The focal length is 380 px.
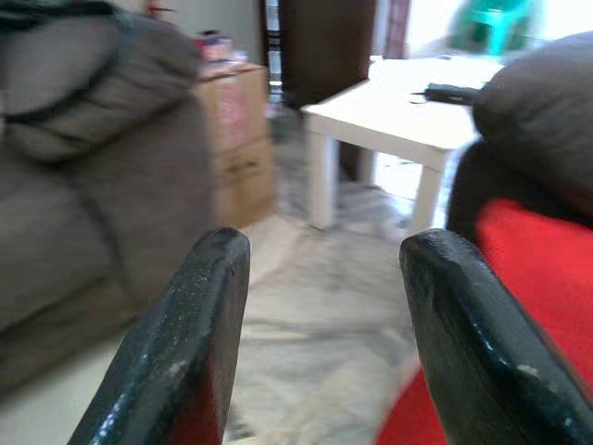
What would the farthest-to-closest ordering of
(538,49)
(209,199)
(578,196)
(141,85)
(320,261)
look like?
1. (320,261)
2. (209,199)
3. (141,85)
4. (538,49)
5. (578,196)

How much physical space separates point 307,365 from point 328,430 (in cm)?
13.0

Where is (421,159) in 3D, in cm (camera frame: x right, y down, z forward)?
(25.0, -12.6, 75.6)

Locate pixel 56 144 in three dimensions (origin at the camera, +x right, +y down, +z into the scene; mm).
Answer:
(-305, -98, 467)

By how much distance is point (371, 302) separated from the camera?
2.817 ft

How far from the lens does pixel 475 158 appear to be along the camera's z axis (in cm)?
44.6

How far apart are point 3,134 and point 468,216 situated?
0.621 metres

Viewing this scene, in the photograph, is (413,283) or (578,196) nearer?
(413,283)

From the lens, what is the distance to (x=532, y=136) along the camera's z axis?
14.17 inches

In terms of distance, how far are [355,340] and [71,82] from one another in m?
0.673

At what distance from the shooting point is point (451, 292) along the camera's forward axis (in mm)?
69

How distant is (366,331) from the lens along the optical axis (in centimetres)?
80.8

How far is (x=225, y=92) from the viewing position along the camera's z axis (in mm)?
850

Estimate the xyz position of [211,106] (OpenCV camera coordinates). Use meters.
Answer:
(-0.196, -0.261, 0.838)

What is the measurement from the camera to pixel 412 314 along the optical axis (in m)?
0.096

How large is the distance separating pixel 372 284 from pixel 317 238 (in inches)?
8.03

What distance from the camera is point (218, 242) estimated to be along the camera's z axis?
84 mm

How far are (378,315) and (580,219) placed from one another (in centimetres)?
53.2

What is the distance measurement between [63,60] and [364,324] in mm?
708

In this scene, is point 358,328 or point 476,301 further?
point 358,328

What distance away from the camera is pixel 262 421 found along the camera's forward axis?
2.179 ft

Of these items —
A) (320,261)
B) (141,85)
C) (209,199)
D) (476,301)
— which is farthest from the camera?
(320,261)
